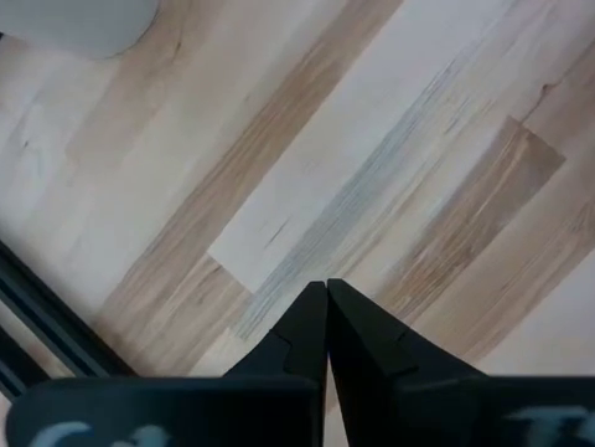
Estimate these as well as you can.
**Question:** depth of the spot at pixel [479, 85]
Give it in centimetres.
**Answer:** 23.4 cm

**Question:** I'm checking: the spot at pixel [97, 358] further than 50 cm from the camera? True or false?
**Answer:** False

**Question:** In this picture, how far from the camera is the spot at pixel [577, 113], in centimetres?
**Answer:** 22.6 cm

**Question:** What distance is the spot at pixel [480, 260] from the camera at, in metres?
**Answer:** 0.239 m

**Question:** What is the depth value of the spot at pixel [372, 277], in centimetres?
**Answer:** 25.1 cm

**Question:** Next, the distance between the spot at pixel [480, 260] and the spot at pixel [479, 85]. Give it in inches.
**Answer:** 4.0 in

